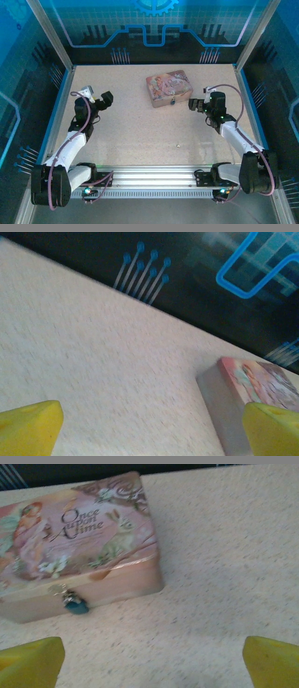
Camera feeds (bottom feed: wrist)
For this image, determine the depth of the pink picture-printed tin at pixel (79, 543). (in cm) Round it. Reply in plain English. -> Somewhere near 23 cm.
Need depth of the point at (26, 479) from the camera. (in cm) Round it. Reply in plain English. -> Approximately 49 cm.
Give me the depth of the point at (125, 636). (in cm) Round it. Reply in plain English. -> About 24 cm from the camera.
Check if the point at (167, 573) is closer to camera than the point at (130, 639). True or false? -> False.
